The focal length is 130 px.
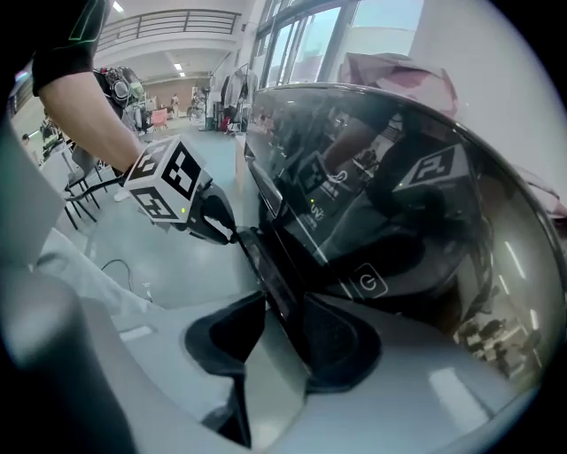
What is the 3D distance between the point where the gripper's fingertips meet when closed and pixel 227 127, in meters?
3.545

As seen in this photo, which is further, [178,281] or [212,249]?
[212,249]

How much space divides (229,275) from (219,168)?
4.532 ft

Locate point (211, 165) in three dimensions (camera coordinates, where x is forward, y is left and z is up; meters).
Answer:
(1.559, 0.959, 0.800)

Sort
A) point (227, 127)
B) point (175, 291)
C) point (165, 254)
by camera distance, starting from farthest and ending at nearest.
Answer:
point (227, 127) → point (165, 254) → point (175, 291)

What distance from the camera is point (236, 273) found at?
2.656ft

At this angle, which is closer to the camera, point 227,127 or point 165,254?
point 165,254

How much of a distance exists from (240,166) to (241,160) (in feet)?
0.266

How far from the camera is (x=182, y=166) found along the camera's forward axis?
0.432 ft

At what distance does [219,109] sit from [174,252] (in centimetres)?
345.6

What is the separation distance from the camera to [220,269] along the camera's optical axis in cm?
79.9

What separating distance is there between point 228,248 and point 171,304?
1.667 feet

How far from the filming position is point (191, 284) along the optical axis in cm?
68.6

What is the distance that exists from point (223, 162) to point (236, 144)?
66.2cm

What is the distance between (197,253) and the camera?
82.1 cm

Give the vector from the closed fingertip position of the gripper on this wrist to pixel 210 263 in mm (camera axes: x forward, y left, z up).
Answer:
(697, 478, -193)

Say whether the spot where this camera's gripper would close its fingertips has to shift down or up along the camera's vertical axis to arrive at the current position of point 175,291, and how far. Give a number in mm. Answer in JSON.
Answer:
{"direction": "down", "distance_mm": 334}

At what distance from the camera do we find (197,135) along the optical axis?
2.282m

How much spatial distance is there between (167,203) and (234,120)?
3.001 metres

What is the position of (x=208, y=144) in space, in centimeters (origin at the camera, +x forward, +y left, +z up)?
(201.0, 135.5, 147.1)

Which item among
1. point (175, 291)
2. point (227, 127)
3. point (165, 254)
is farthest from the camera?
point (227, 127)

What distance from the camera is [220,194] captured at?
0.784ft

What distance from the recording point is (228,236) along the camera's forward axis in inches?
10.82

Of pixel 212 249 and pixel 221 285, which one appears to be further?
pixel 212 249

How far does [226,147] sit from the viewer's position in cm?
200.6

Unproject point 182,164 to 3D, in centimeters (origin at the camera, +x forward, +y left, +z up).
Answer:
(13.0, 12.2, 7.4)
